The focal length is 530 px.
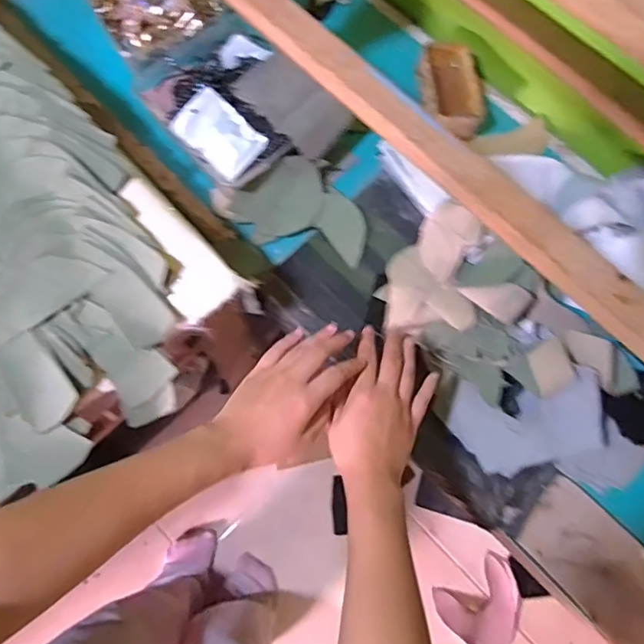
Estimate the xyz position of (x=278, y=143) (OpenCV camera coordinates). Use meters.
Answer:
(-0.053, -0.215, 0.619)

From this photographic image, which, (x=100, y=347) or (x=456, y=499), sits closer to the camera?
(x=100, y=347)

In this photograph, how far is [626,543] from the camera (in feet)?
1.997

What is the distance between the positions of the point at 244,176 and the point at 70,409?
0.322 m

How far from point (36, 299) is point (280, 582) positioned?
0.919 m

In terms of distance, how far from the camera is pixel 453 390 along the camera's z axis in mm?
592

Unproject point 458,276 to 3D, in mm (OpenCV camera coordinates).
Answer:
(161, -56, 632)

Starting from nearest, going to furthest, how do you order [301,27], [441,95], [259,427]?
[259,427]
[301,27]
[441,95]

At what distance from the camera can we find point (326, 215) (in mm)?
659

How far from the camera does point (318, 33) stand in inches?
18.57

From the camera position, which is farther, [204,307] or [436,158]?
[204,307]

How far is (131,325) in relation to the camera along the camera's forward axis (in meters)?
0.491

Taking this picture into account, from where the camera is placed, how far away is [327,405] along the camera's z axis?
0.456 metres

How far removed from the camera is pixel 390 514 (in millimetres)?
421

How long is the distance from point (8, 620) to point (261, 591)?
925 mm

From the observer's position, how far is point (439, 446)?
24.44 inches

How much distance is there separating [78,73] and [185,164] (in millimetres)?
221

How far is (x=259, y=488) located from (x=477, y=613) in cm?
52.9

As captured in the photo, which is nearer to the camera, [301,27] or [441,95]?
[301,27]

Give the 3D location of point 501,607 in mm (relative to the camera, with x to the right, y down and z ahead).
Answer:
(377, 600, 1171)

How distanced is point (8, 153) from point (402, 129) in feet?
1.279

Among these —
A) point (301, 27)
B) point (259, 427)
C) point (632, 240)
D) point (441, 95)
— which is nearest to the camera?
point (259, 427)

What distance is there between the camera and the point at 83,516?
0.321m
